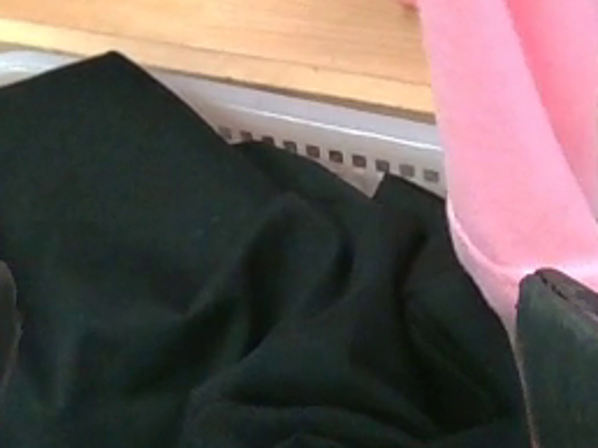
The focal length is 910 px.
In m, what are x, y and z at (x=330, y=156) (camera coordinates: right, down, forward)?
(0.013, -0.029, 0.389)

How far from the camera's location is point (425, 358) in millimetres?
260

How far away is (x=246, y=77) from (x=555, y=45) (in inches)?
9.88

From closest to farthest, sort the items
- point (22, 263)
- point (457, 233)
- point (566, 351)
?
1. point (566, 351)
2. point (457, 233)
3. point (22, 263)

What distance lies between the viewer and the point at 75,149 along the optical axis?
0.36 m

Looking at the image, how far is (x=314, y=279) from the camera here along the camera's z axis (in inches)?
11.71

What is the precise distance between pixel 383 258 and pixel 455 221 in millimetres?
41

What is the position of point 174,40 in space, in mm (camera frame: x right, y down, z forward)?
(-74, -109, 538)

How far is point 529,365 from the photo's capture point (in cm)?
14.4

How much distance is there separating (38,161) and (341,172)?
126 millimetres

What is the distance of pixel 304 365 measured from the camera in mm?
251

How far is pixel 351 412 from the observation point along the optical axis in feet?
0.80

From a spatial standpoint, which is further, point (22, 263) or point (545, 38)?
point (22, 263)

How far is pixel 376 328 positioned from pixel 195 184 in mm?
103

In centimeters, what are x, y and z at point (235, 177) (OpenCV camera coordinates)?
(-2.3, -1.7, 33.0)

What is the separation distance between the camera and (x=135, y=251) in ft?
1.04

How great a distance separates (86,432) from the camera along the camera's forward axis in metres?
0.29

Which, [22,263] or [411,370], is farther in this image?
[22,263]

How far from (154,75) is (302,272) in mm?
160

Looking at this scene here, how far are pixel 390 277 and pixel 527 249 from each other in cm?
5.4

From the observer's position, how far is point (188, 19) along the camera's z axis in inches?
21.41

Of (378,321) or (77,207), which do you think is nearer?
(378,321)

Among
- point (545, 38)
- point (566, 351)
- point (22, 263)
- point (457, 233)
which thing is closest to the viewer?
point (566, 351)
